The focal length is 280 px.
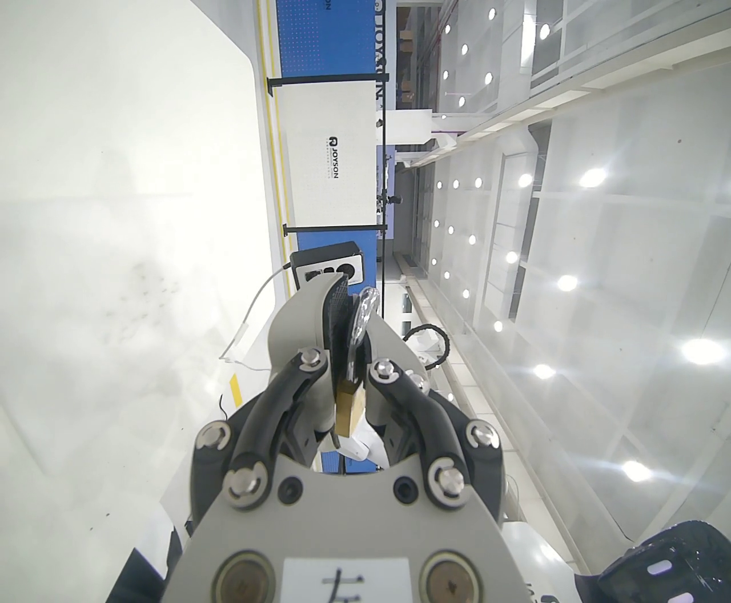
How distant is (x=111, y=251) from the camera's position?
247 mm

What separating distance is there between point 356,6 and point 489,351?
748.9 centimetres

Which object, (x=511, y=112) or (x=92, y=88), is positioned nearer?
(x=92, y=88)

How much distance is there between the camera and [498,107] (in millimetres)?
5509

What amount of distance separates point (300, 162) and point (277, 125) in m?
0.424

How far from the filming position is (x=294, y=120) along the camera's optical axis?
106.83 inches

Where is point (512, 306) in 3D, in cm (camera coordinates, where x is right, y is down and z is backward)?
(395.6, 12.6, -679.6)

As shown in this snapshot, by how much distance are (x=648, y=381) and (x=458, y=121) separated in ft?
21.980

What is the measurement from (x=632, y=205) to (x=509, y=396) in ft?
15.882

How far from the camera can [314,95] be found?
102.17 inches

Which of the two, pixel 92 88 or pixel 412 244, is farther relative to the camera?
pixel 412 244

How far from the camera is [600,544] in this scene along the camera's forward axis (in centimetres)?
472.1

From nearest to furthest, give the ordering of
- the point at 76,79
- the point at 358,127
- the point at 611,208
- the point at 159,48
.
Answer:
1. the point at 76,79
2. the point at 159,48
3. the point at 358,127
4. the point at 611,208

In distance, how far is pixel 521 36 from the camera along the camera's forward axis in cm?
459.5

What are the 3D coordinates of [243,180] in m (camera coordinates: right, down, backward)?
(-0.227, -0.246, -0.547)

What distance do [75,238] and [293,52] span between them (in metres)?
3.214

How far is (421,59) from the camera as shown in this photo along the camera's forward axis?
6881mm

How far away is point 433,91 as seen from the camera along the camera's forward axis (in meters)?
7.219

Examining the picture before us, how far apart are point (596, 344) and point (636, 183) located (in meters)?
2.775

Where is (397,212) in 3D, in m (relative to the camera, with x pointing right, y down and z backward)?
(1.316, -2.792, -8.587)

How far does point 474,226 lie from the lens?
7.391m

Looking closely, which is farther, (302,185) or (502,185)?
(502,185)

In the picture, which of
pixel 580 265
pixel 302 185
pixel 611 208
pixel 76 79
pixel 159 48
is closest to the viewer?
pixel 76 79
